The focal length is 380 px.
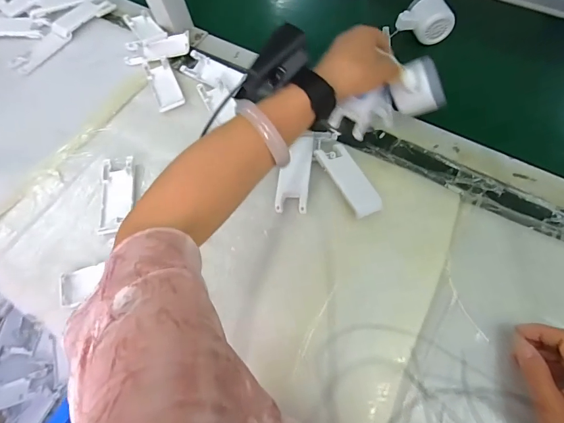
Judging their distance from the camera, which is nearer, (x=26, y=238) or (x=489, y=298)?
(x=489, y=298)

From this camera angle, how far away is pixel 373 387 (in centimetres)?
37.3

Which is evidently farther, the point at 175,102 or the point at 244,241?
the point at 175,102

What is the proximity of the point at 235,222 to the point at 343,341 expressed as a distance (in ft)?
0.593

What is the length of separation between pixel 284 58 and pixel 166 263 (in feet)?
0.656

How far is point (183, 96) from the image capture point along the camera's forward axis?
1.829ft

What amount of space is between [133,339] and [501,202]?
1.392 ft

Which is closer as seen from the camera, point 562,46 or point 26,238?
point 26,238

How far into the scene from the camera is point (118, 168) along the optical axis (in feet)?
1.681

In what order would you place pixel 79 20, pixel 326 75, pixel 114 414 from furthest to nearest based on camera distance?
pixel 79 20
pixel 326 75
pixel 114 414

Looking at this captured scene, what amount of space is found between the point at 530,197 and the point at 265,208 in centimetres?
31.9

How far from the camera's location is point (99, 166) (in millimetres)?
515

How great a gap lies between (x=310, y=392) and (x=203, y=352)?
0.607 ft

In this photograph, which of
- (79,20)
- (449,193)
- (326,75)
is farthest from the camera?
(79,20)

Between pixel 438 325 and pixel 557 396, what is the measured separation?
0.355ft

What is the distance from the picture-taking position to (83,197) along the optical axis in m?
0.498

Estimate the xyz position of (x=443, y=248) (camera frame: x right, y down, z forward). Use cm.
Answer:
(18.2, 4.0, 43.1)

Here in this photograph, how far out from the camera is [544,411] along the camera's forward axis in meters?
0.333

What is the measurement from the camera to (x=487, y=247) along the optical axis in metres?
0.428

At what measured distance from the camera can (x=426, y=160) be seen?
48.8cm

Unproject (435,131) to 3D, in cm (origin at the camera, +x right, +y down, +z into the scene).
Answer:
(20.5, -10.7, 49.7)

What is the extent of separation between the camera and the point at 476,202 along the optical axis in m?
0.451

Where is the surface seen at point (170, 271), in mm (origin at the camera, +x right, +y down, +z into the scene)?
(-74, 39, 264)
